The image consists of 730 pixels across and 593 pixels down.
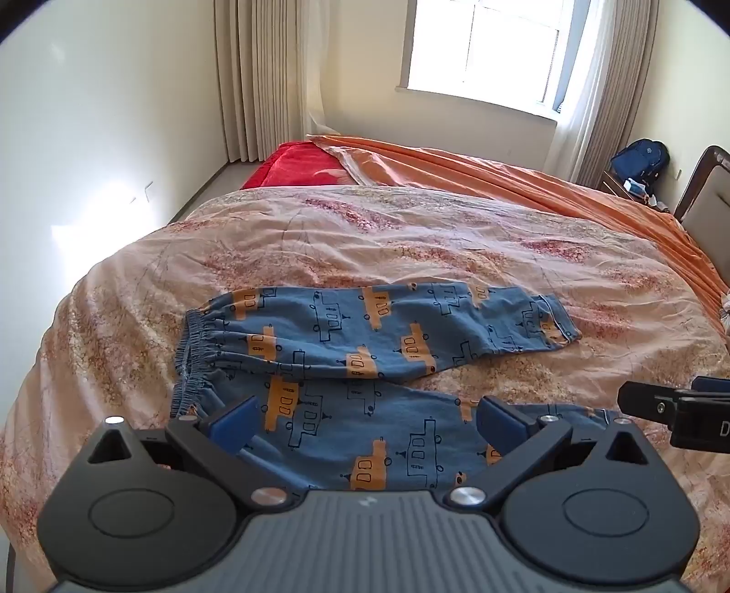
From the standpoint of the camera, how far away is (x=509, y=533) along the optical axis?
46 mm

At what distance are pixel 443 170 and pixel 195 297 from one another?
1015mm

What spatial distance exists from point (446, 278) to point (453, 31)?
2.699 meters

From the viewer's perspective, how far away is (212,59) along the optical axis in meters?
1.698

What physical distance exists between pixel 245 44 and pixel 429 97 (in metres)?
1.394

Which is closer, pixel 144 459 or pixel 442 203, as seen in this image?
pixel 144 459

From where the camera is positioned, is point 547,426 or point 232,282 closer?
point 547,426

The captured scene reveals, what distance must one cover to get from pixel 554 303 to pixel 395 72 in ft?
7.249

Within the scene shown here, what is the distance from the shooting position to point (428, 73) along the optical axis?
2.130 metres

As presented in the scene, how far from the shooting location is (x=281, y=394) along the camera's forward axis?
431 mm

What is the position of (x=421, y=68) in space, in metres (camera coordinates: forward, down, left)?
(2.089, -1.920, -0.411)

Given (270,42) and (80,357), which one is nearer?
(80,357)

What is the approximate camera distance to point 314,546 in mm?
44

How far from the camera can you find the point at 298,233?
0.619 metres

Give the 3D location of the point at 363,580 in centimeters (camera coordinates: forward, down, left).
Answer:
(3.8, 3.8, 0.1)

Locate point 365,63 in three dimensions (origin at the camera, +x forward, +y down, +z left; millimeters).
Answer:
(1922, -1805, 19)

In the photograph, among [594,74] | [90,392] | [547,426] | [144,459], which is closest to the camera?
[144,459]

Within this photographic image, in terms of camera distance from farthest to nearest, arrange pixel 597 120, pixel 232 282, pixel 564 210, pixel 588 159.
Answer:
pixel 588 159 > pixel 597 120 > pixel 564 210 > pixel 232 282

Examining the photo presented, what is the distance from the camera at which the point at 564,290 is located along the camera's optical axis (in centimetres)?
61.5

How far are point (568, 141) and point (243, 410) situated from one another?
9.459 feet

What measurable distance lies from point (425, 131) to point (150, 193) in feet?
6.381

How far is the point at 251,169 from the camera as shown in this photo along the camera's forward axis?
2329mm

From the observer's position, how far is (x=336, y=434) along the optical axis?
403 mm
